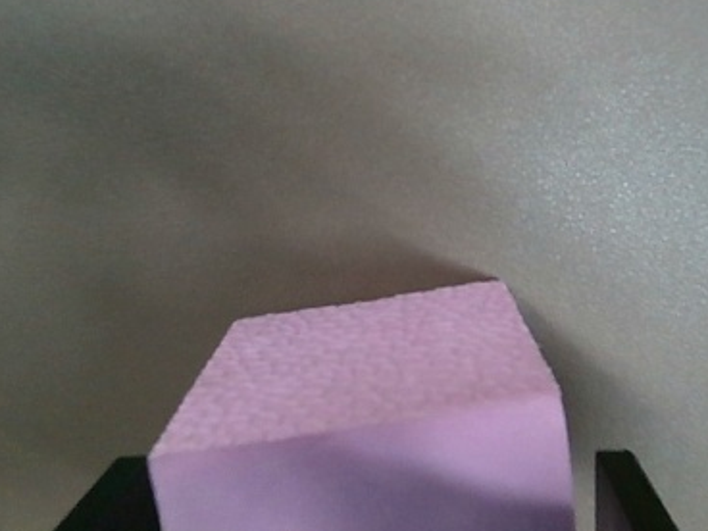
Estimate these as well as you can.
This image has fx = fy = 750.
The distance separating the pink block at (x=366, y=501) from the fingertips is 64 mm.
